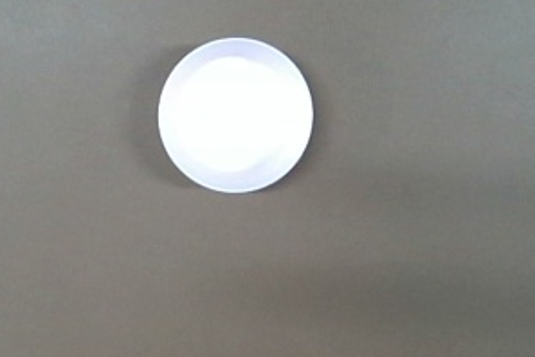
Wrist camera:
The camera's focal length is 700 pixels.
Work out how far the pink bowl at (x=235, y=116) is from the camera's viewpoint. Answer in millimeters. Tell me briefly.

The depth of the pink bowl at (x=235, y=116) is 583mm.

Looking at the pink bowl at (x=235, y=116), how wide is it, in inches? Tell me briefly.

In reality, the pink bowl at (x=235, y=116) is 4.9in wide.

